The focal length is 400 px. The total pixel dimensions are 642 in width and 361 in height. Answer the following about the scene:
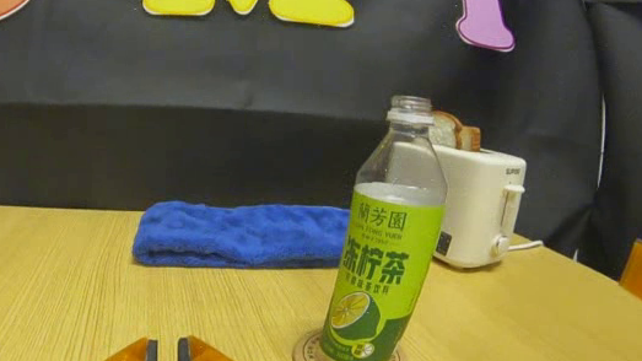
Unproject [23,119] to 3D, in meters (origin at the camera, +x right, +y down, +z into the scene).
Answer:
(-0.401, -0.103, 0.422)

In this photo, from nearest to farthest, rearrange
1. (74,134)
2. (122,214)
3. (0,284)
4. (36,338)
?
(36,338), (0,284), (74,134), (122,214)

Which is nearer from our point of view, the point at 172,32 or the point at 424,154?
the point at 424,154

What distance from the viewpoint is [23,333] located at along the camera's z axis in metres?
0.202

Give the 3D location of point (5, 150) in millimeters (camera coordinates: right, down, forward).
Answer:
(-438, -53, 421)

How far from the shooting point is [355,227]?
22.9 cm

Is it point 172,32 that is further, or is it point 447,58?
point 447,58

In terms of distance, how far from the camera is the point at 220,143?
20.93 inches

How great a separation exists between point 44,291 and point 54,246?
114 millimetres

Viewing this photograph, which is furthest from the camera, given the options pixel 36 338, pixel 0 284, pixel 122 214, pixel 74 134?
pixel 122 214

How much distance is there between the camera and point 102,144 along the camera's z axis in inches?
18.65

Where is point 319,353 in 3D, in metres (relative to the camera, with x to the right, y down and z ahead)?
(0.009, 0.137, 0.259)

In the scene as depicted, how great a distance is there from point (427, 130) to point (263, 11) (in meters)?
0.409

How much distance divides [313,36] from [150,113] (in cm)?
27.4

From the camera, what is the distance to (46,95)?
0.430 meters

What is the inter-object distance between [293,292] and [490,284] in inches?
9.82

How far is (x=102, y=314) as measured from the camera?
259 mm

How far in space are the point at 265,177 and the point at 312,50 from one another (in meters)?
0.223

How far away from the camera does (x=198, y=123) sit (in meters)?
0.514

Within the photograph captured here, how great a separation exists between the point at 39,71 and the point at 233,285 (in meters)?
0.423

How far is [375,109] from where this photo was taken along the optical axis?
0.600 m

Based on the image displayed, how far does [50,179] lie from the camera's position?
458 mm

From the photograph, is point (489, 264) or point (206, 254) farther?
point (489, 264)
